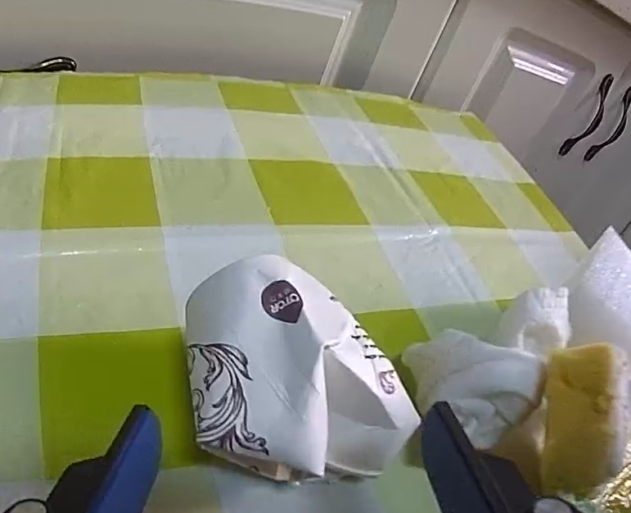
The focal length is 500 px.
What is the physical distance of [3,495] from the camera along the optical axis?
124mm

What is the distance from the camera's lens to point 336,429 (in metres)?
0.153

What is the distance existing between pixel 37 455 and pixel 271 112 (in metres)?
0.264

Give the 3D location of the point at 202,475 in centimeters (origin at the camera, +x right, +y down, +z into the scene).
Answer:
(-3.7, 7.2, 15.4)

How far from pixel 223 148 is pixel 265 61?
5.29 inches

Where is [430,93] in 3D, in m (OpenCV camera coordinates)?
(0.113, -0.159, 0.466)

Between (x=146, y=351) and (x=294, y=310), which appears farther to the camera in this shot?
(x=146, y=351)

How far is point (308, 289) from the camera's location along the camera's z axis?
159 mm

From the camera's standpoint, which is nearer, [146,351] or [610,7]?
[146,351]

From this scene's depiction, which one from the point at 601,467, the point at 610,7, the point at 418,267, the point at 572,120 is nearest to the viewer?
the point at 601,467

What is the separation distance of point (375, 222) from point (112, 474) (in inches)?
8.67

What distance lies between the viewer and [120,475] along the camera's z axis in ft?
0.280

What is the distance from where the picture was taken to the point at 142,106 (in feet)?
0.974

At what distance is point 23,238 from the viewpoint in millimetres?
197

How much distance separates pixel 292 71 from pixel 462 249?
211 mm

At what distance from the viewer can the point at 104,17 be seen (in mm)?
310

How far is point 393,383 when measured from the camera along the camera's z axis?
0.527ft
